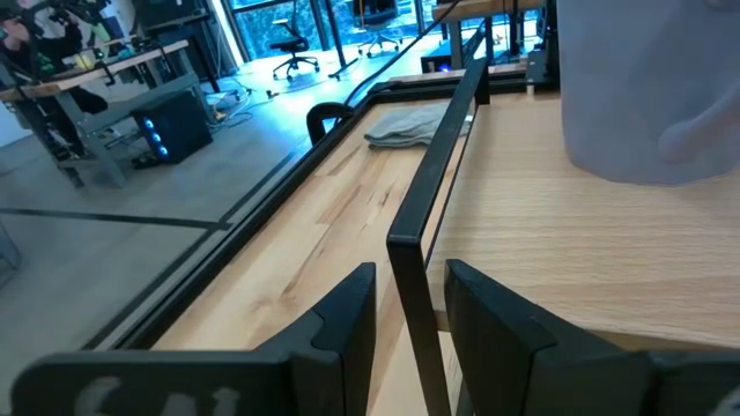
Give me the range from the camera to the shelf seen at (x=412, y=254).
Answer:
0.12 m.
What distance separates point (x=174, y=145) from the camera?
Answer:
3.04 m.
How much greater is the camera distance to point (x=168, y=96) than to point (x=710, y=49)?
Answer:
2.90 m.
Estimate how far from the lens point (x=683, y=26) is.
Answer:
0.13 m.
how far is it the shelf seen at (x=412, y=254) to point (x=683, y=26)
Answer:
0.12 m.
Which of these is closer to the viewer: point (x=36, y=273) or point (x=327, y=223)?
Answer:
Point (x=327, y=223).
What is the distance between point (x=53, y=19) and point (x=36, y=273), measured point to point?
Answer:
1.93 m.
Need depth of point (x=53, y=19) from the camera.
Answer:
2.75 m.
